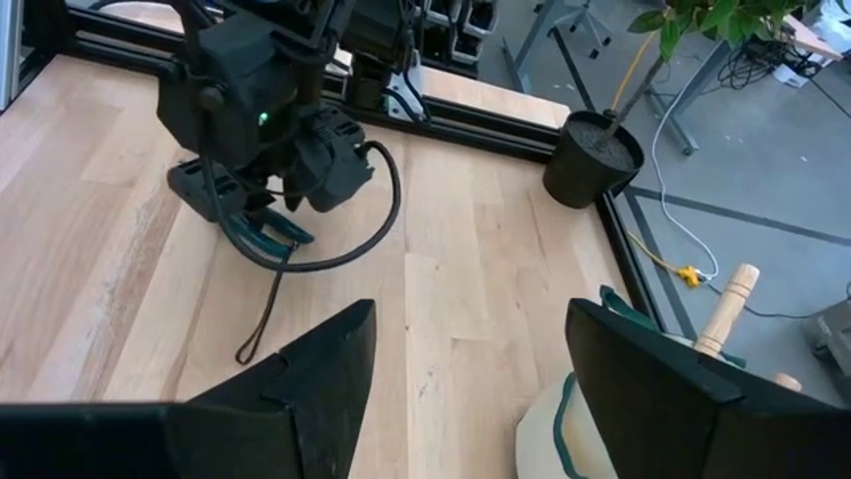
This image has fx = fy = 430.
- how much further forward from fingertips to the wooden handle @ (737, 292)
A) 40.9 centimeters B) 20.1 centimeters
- B
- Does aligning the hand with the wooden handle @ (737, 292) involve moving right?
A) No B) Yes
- B
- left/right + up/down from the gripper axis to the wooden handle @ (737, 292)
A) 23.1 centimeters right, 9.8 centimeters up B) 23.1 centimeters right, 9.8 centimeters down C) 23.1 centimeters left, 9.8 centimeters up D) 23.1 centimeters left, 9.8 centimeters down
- B
